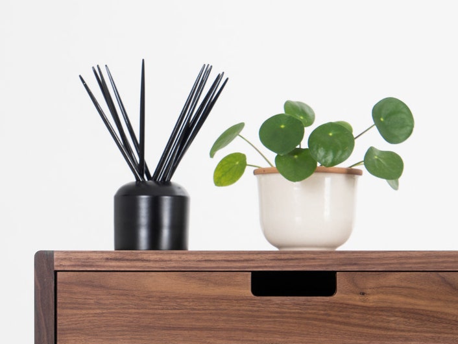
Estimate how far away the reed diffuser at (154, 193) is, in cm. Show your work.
Endpoints: (143, 60), (143, 250)
Real span: about 21.5 cm
Span in pixels = 250 - 60 = 190 px
Focal length: about 1770 px
Depth = focal length * real span / span in pixels = 1770 * 21.5 / 190 = 200.3 cm
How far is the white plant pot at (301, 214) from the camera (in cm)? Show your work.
Endpoints: (253, 172), (362, 173)
Real span: about 12.3 cm
Span in pixels = sqrt((362 - 253)^2 + (173 - 172)^2) = 109 px
Depth = focal length * real span / span in pixels = 1770 * 12.3 / 109 = 199.7 cm
